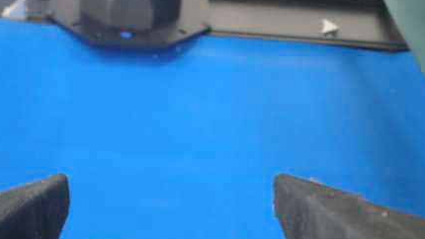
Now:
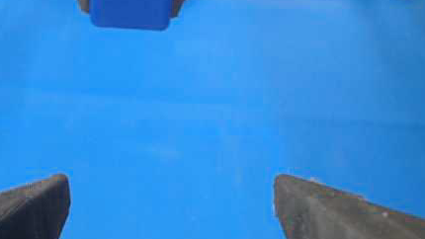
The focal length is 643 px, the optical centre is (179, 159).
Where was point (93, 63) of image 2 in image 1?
[91, 120]
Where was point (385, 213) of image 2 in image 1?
on the gripper
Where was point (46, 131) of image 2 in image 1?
hidden
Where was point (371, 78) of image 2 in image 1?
[359, 133]
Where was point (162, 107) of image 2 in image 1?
[158, 162]
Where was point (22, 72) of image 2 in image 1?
[22, 129]
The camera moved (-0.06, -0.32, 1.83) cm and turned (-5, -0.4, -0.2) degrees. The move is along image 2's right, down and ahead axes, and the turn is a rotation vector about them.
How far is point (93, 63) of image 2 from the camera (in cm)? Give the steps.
Match in image 1: (91, 120)
Lens distortion: small
With the camera's turn undone = (91, 120) rotated by (5, 0.4, 0.2) degrees = (95, 63)
Parallax in x = 95 - 93 = 2 px, too small to triangulate
Depth by eye ≈ 60.9 cm
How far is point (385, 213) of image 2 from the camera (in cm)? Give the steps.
Match in image 1: it moves with the camera, so can't triangulate
Depth by eye ≈ 11.5 cm
